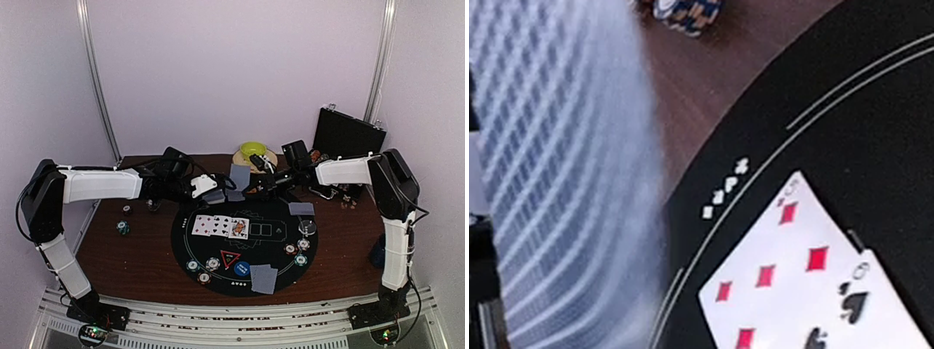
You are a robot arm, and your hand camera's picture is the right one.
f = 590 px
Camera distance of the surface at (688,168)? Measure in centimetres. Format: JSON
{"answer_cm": 35.2}
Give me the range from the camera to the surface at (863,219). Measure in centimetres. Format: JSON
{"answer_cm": 23.6}
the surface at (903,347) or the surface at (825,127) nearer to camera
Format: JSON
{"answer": "surface at (903,347)"}
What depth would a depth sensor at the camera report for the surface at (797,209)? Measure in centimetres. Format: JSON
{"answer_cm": 26.7}
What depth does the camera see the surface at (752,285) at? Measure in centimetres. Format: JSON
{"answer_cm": 27.3}
